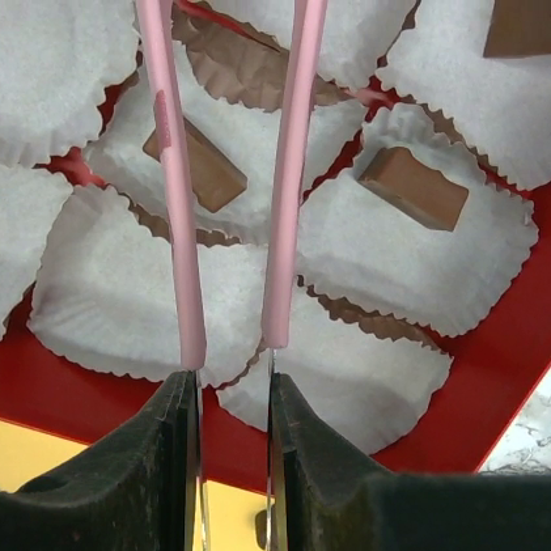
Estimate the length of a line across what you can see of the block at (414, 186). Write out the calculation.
True span ≈ 3.6 cm
Edges: (374, 159), (458, 216)
Span in the image = √((458 − 374)² + (216 − 159)²) = 102 px
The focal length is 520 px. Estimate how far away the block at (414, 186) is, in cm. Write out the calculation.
Distance from the camera = focal length × true span / span in the image = 520 × 3.6 / 102 = 18.4 cm
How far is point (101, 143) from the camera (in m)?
0.176
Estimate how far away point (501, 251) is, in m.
0.199
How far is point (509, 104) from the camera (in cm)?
18.4
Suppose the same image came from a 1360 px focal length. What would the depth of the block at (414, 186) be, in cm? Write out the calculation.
Distance from the camera = focal length × true span / span in the image = 1360 × 3.6 / 102 = 48.0 cm
